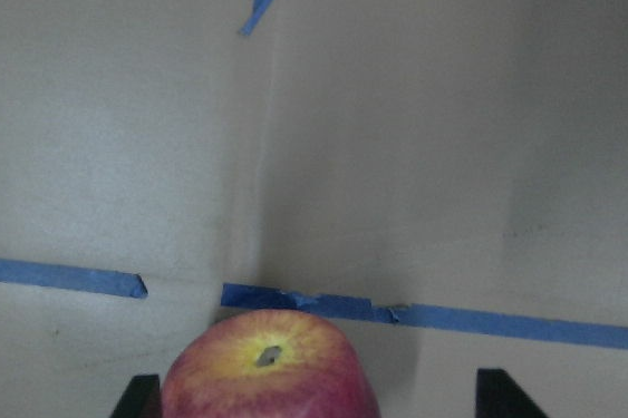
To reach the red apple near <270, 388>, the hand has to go left.
